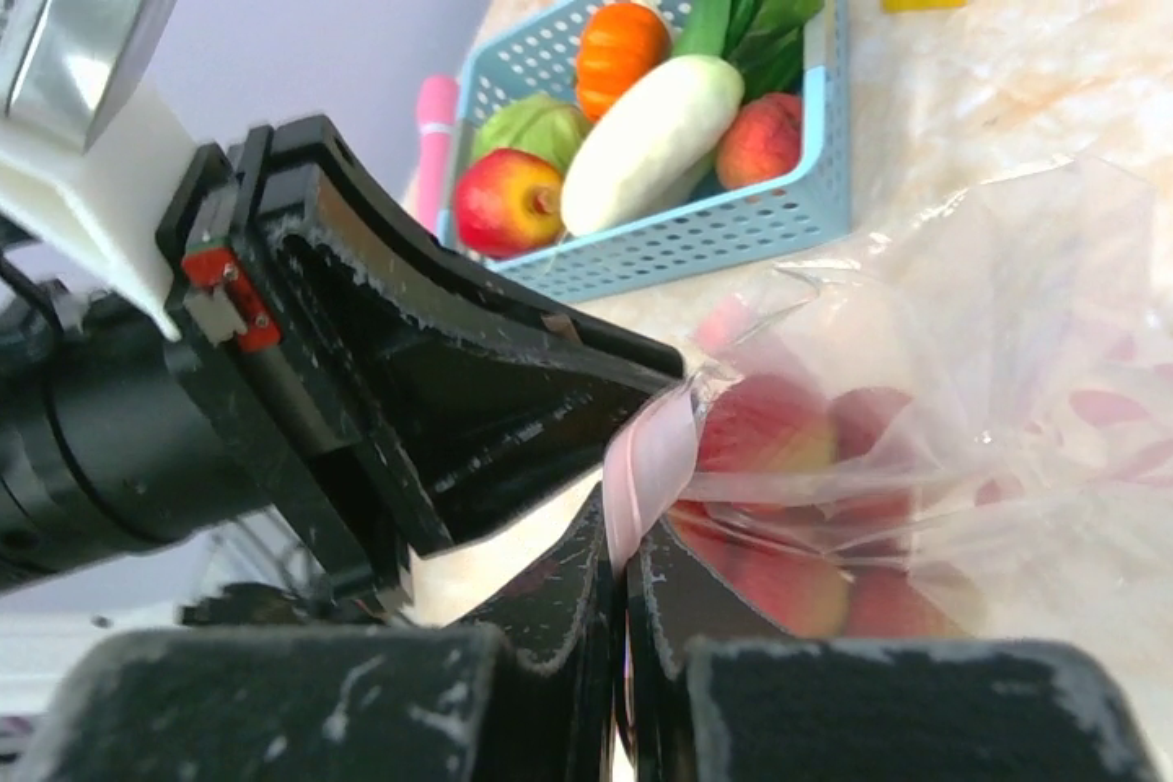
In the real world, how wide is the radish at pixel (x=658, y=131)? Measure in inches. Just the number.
2.1
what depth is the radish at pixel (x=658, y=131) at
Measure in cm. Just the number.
38.1
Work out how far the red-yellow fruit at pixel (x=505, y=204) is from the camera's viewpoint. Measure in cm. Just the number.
43.5
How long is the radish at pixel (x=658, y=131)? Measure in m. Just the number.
0.127
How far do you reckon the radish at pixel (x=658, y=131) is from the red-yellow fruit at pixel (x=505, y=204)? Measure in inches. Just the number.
4.4
